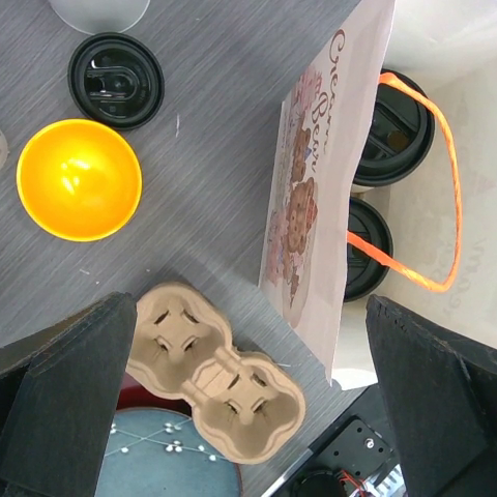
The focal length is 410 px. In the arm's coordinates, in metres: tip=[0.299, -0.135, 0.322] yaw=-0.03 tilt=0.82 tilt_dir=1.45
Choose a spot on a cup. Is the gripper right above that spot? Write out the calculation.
Cup: at (88, 16)
Going straight down, the gripper lands at: (222, 248)
Gap right in the image ≈ -0.127 m
Gap up in the image ≈ 0.220 m
Image right, in the arm's axes = (cos(yaw), sin(yaw)) = (cos(-0.03), sin(-0.03)) = (1.000, -0.030)
Image up, in the arm's axes = (-sin(yaw), cos(yaw)) = (0.030, 1.000)
Move = gap right × image right + gap up × image up = -0.127 × (1.000, -0.030) + 0.220 × (0.030, 1.000) = (-0.120, 0.224) m
New position = tip + move = (0.299, -0.135) + (-0.120, 0.224) = (0.179, 0.089) m
Length of the move = √((-0.120)² + 0.224²) = 0.254 m
Lined up (within 0.02 m)? 0.254 ≥ 0.02, so no
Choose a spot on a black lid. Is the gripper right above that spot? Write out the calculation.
Black lid: at (116, 77)
Going straight down, the gripper lands at: (222, 248)
Gap right in the image ≈ -0.102 m
Gap up in the image ≈ 0.165 m
Image right, in the arm's axes = (cos(yaw), sin(yaw)) = (cos(-0.03), sin(-0.03)) = (1.000, -0.030)
Image up, in the arm's axes = (-sin(yaw), cos(yaw)) = (0.030, 1.000)
Move = gap right × image right + gap up × image up = -0.102 × (1.000, -0.030) + 0.165 × (0.030, 1.000) = (-0.097, 0.168) m
New position = tip + move = (0.299, -0.135) + (-0.097, 0.168) = (0.202, 0.033) m
Length of the move = √((-0.097)² + 0.168²) = 0.194 m
Lined up (within 0.02 m)? 0.194 ≥ 0.02, so no
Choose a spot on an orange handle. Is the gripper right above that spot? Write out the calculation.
Orange handle: at (387, 78)
Going straight down, the gripper lands at: (222, 248)
Gap right in the image ≈ 0.068 m
Gap up in the image ≈ 0.097 m
Image right, in the arm's axes = (cos(yaw), sin(yaw)) = (cos(-0.03), sin(-0.03)) = (1.000, -0.030)
Image up, in the arm's axes = (-sin(yaw), cos(yaw)) = (0.030, 1.000)
Move = gap right × image right + gap up × image up = 0.068 × (1.000, -0.030) + 0.097 × (0.030, 1.000) = (0.071, 0.095) m
New position = tip + move = (0.299, -0.135) + (0.071, 0.095) = (0.370, -0.040) m
Length of the move = √(0.071² + 0.095²) = 0.119 m
Lined up (within 0.02 m)? 0.119 ≥ 0.02, so no
